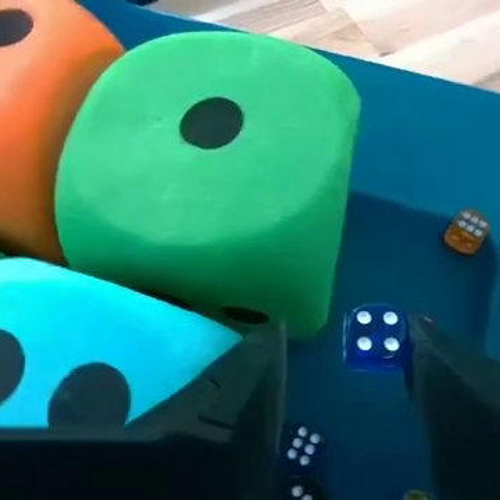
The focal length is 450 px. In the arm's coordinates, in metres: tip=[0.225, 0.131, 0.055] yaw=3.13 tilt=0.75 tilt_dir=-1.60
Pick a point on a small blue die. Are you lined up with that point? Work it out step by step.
Small blue die: pixel (377, 338)
Going straight down, the gripper lands at: (348, 332)
Offset right in the image ≈ 0.007 m
Offset up in the image ≈ -0.002 m
Image right, in the arm's axes = (cos(yaw), sin(yaw)) = (cos(3.13), sin(3.13)) = (-1.000, 0.012)
Image up, in the arm's axes = (-sin(yaw), cos(yaw)) = (-0.012, -1.000)
Move = offset right * image right + offset up * image up = 0.007 * (-1.000, 0.012) + (-0.002) * (-0.012, -1.000) = (-0.007, 0.002) m
Goal = tip + move = (0.225, 0.131) + (-0.007, 0.002) = (0.218, 0.133) m
Distance to move = sqrt((-0.007)^2 + 0.002^2) = 0.007 m
Lined up (within 0.02 m)? 0.007 < 0.02, so yes
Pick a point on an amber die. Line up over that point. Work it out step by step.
Amber die: pixel (467, 231)
Going straight down, the gripper lands at: (348, 332)
Offset right in the image ≈ 0.057 m
Offset up in the image ≈ 0.056 m
Image right, in the arm's axes = (cos(yaw), sin(yaw)) = (cos(3.13), sin(3.13)) = (-1.000, 0.012)
Image up, in the arm's axes = (-sin(yaw), cos(yaw)) = (-0.012, -1.000)
Move = offset right * image right + offset up * image up = 0.057 * (-1.000, 0.012) + 0.056 * (-0.012, -1.000) = (-0.058, -0.055) m
Goal = tip + move = (0.225, 0.131) + (-0.058, -0.055) = (0.167, 0.076) m
Distance to move = sqrt((-0.058)^2 + (-0.055)^2) = 0.080 m
Lined up before the move (within 0.02 m)? 0.080 >= 0.02, so no
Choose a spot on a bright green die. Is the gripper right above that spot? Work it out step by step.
Bright green die: pixel (206, 181)
Going straight down, the gripper lands at: (348, 332)
Offset right in the image ≈ -0.035 m
Offset up in the image ≈ 0.037 m
Image right, in the arm's axes = (cos(yaw), sin(yaw)) = (cos(3.13), sin(3.13)) = (-1.000, 0.012)
Image up, in the arm's axes = (-sin(yaw), cos(yaw)) = (-0.012, -1.000)
Move = offset right * image right + offset up * image up = -0.035 * (-1.000, 0.012) + 0.037 * (-0.012, -1.000) = (0.035, -0.037) m
Goal = tip + move = (0.225, 0.131) + (0.035, -0.037) = (0.260, 0.094) m
Distance to move = sqrt(0.035^2 + (-0.037)^2) = 0.051 m
Lined up (within 0.02 m)? 0.051 >= 0.02, so no
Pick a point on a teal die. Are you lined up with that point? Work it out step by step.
Teal die: pixel (40, 368)
Going straight down, the gripper lands at: (348, 332)
Offset right in the image ≈ -0.067 m
Offset up in the image ≈ -0.010 m
Image right, in the arm's axes = (cos(yaw), sin(yaw)) = (cos(3.13), sin(3.13)) = (-1.000, 0.012)
Image up, in the arm's axes = (-sin(yaw), cos(yaw)) = (-0.012, -1.000)
Move = offset right * image right + offset up * image up = -0.067 * (-1.000, 0.012) + (-0.010) * (-0.012, -1.000) = (0.067, 0.009) m
Goal = tip + move = (0.225, 0.131) + (0.067, 0.009) = (0.292, 0.140) m
Distance to move = sqrt(0.067^2 + 0.009^2) = 0.068 m
Lined up (within 0.02 m)? 0.068 >= 0.02, so no
